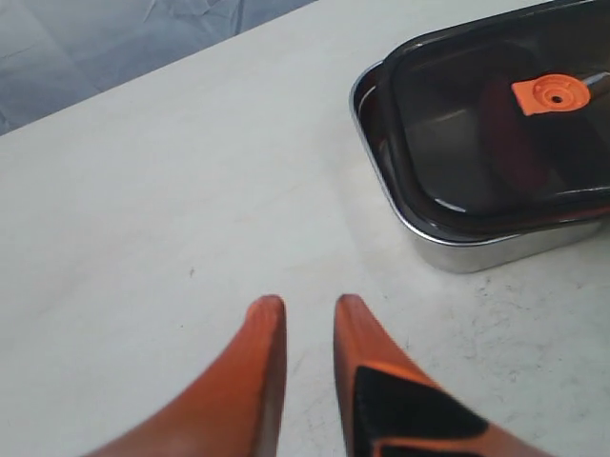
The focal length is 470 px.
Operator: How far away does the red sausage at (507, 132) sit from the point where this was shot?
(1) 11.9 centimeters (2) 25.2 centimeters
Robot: 2
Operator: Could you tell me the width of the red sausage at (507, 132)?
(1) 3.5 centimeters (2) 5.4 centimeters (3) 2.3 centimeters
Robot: 3
